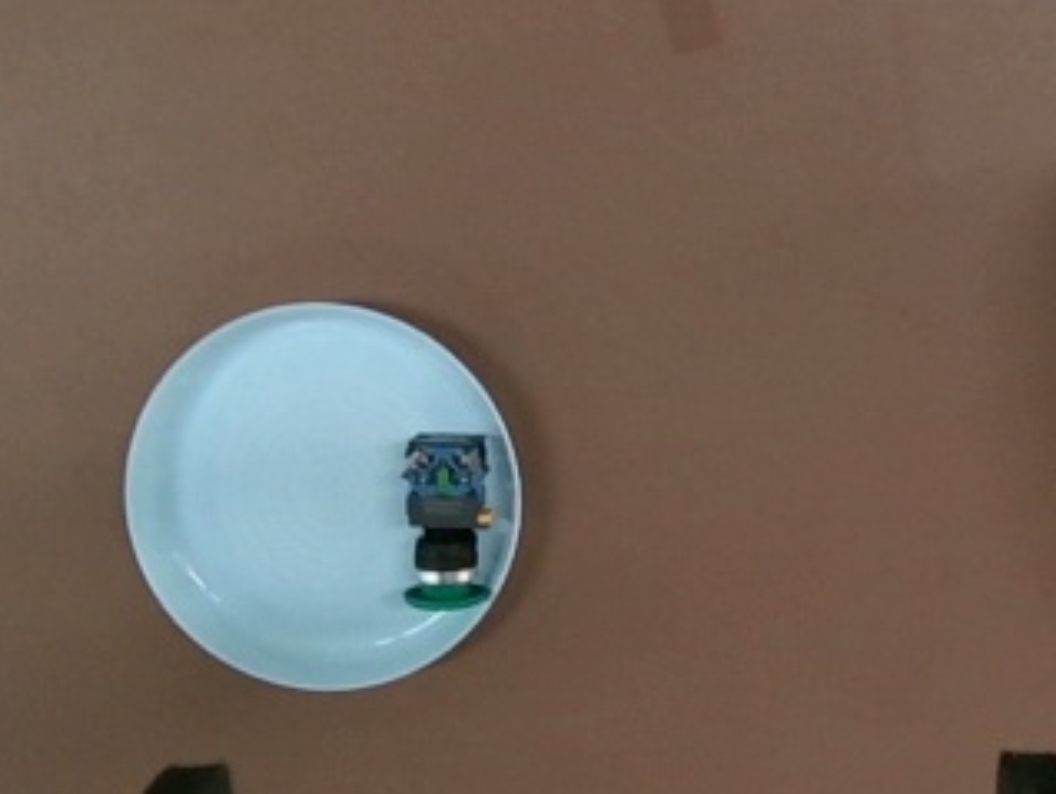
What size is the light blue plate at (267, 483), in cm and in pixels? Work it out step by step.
Real span ≈ 18.4 cm
Edges: (127, 496), (519, 496)
Apparent span = 519 - 127 = 392 px
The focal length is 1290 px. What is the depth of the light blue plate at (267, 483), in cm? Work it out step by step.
Depth = focal length * real span / apparent span = 1290 * 18.4 / 392 = 60.6 cm
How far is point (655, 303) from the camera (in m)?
0.608
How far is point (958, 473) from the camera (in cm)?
61.6
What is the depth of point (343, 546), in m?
0.617
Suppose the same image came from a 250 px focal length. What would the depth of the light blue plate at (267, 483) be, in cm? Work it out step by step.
Depth = focal length * real span / apparent span = 250 * 18.4 / 392 = 11.7 cm
